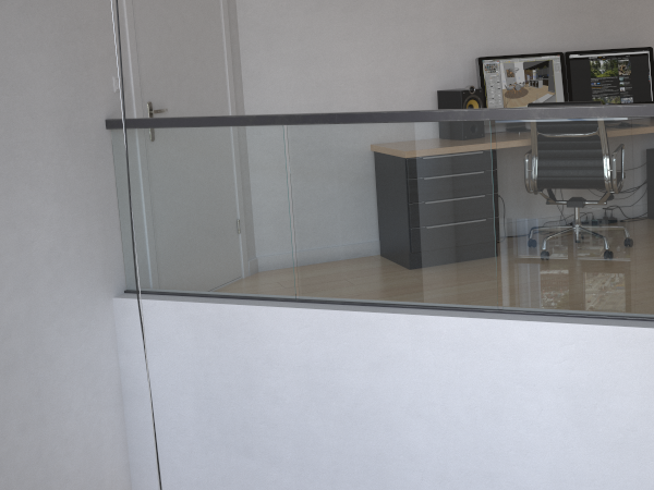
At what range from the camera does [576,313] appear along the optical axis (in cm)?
407

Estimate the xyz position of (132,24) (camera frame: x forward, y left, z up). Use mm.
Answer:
(5084, 1008, 1150)

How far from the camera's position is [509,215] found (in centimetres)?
411

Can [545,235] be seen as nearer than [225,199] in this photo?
Yes

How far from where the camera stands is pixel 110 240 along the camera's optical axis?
502cm

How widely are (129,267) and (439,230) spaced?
173 centimetres

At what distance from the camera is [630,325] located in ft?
12.8

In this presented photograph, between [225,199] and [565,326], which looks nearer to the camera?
[565,326]

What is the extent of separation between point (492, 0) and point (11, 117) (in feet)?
11.4

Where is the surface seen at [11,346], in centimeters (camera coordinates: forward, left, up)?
(446, 139, -45)

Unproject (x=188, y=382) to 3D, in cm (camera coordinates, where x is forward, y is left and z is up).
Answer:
(495, 69, -68)

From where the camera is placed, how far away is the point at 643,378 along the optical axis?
3.89m

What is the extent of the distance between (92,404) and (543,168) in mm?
2521

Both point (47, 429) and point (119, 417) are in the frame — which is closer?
point (47, 429)

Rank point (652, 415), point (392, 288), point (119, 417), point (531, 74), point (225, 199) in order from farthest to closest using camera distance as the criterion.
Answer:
point (531, 74) > point (119, 417) > point (225, 199) > point (392, 288) > point (652, 415)

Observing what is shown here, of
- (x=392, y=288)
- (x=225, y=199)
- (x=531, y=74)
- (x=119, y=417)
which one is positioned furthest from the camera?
(x=531, y=74)

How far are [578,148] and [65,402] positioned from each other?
2.69 meters

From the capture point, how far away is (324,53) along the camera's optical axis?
6199 millimetres

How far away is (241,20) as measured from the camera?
5997 mm

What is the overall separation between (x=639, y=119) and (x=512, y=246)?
0.77 meters

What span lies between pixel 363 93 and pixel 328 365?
237cm

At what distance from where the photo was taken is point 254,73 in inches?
239

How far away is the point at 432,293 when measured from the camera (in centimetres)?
436
